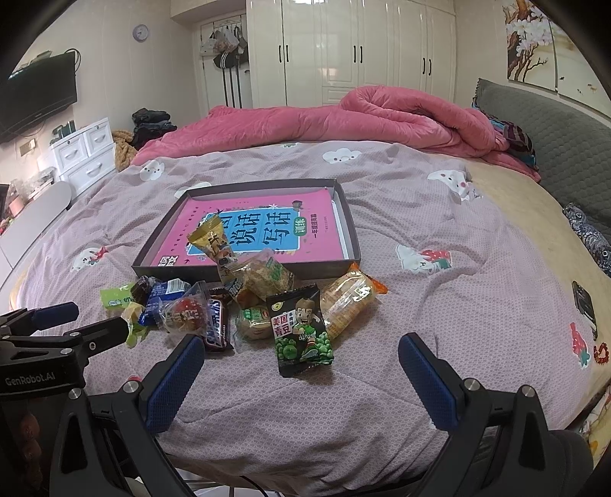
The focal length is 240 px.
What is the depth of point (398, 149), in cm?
56.0
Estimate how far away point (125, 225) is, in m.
0.38
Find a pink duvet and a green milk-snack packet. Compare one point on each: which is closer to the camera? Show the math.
Pink duvet: pixel (412, 118), depth ≈ 74.9 cm
Green milk-snack packet: pixel (302, 346), depth ≈ 18.4 cm
Comparison: 18.4 < 74.9
Closer to the camera: green milk-snack packet
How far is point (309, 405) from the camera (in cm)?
17.4
